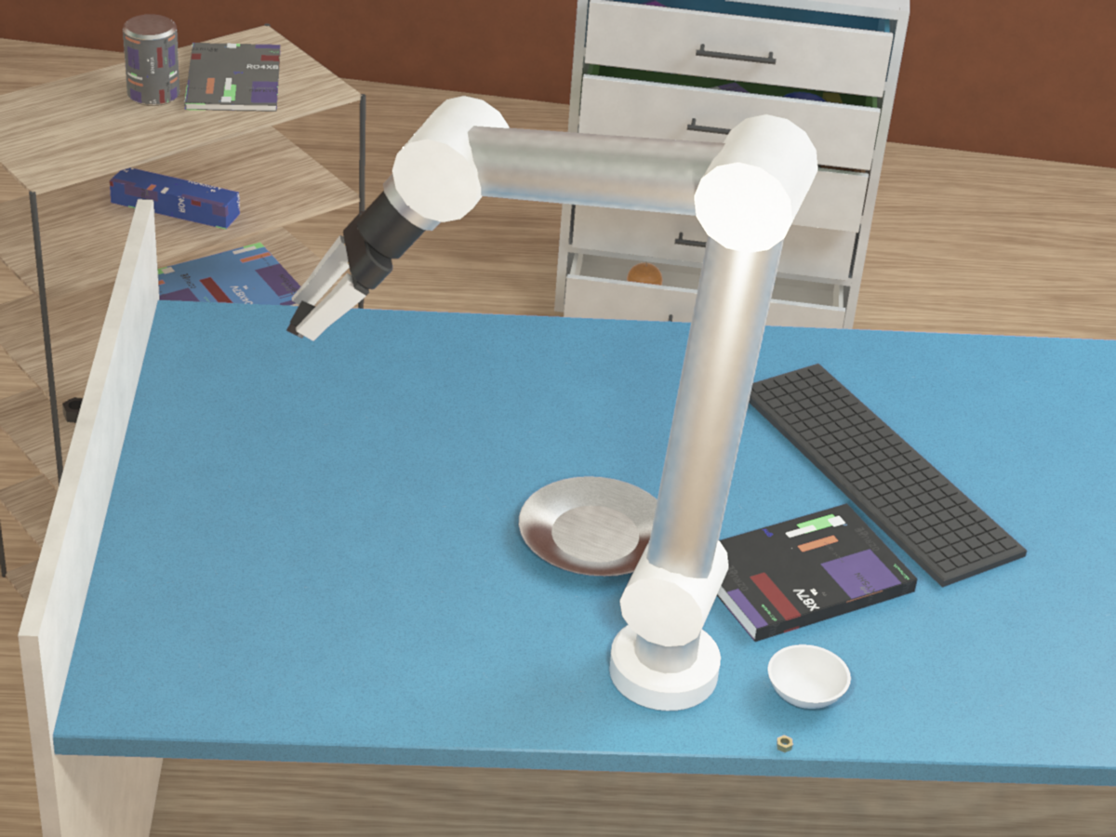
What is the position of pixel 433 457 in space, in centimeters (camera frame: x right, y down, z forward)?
(-15.7, 4.9, 261.2)

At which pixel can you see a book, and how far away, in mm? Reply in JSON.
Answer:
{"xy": [808, 572], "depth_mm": 2447}

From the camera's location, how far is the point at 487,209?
443.0 centimetres

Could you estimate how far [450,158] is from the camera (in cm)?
205.5

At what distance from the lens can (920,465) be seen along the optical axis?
2635mm

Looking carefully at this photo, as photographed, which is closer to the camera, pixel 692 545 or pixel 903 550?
pixel 692 545

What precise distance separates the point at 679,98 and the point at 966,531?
56.16 inches

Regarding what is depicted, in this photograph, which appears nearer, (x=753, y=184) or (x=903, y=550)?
(x=753, y=184)

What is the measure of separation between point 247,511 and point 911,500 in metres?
0.818

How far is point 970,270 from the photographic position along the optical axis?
171.66 inches

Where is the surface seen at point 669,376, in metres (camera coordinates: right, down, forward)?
(0.149, -0.057, 2.786)

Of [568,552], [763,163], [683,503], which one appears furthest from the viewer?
[568,552]

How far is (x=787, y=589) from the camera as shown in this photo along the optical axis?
2.420 metres

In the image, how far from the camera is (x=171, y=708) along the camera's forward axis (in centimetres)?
223.0

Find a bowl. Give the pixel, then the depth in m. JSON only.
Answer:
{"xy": [808, 676], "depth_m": 2.328}

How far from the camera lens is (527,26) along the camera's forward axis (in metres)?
4.727

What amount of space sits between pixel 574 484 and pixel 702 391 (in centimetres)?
54.2

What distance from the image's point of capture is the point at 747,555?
2.464 meters

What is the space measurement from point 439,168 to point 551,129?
2698mm
